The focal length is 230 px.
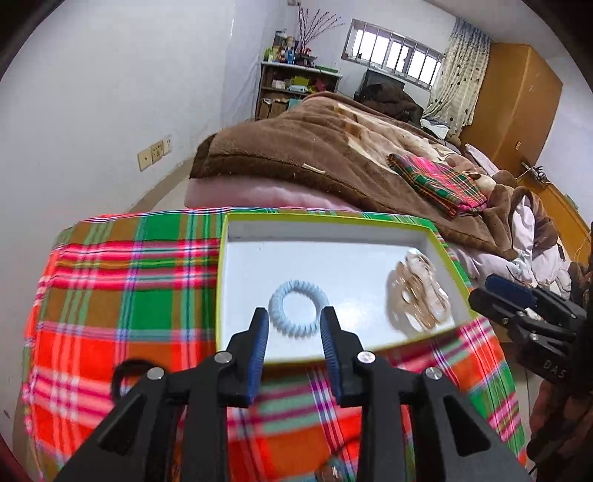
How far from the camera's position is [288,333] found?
0.187 m

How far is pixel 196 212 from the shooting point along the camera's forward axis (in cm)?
26.8

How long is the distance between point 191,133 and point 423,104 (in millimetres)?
2293

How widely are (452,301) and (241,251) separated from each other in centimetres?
26.7

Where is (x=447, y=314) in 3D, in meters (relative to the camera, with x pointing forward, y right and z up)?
(0.189, 0.157, -0.061)

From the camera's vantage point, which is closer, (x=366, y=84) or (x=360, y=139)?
(x=360, y=139)

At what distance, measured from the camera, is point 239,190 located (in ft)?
1.172

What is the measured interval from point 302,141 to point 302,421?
0.450m

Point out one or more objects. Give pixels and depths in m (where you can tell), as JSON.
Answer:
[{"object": "plaid cloth", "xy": [122, 297], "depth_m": 0.175}, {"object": "tray", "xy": [440, 251], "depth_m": 0.268}, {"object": "blue coil hair tie", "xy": [298, 313]}]

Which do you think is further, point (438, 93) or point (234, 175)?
point (438, 93)

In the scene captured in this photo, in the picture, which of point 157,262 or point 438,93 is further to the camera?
point 438,93

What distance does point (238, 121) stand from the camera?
5.316 ft

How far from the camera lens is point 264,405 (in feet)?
0.474

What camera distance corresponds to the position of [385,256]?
0.276 meters

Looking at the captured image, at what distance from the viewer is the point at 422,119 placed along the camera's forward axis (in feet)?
5.867

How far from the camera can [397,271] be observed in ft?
0.781

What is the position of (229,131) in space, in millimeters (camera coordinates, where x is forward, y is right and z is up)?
(387, -124, 243)

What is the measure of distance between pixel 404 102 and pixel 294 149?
207.3cm
